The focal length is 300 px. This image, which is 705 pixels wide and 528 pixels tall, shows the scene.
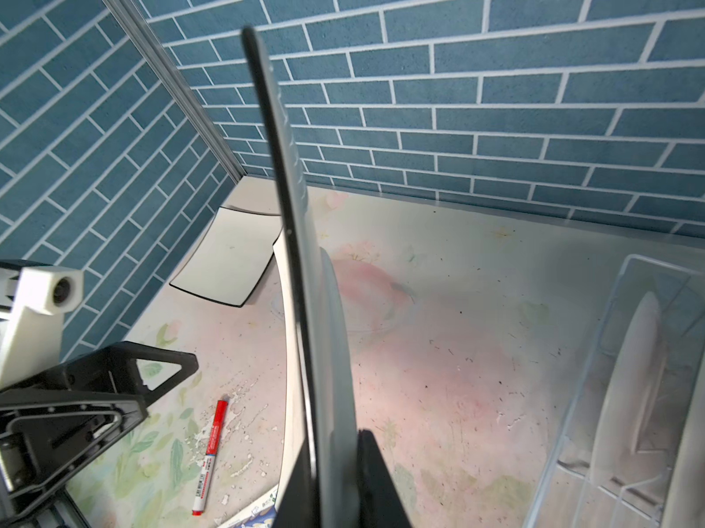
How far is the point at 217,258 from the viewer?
2.180 ft

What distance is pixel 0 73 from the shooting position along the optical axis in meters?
0.44

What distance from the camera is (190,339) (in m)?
0.58

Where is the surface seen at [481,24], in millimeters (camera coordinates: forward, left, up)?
(367, -147, 259)

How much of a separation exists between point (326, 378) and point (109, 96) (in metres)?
0.76

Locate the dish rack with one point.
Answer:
(592, 388)

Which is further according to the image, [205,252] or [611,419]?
[205,252]

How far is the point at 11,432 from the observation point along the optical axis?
14.8 centimetres

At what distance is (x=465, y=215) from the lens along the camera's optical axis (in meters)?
0.56

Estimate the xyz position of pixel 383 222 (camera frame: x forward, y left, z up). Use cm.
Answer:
(60.2, -6.0, 7.5)

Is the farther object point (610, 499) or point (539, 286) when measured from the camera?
point (539, 286)

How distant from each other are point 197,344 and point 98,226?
313 mm

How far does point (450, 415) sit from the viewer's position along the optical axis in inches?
15.74

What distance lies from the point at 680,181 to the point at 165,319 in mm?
876

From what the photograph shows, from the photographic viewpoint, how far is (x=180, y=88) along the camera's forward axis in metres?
0.67

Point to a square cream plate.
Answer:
(285,159)

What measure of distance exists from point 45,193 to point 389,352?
0.66 m

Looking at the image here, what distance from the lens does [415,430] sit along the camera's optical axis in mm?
400

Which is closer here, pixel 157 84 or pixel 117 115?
pixel 117 115
